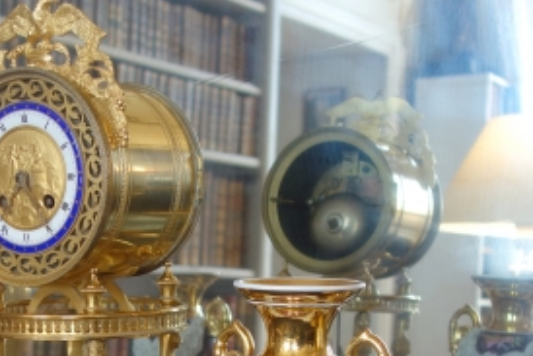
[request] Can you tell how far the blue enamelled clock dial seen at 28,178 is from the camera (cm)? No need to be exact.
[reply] about 99 cm
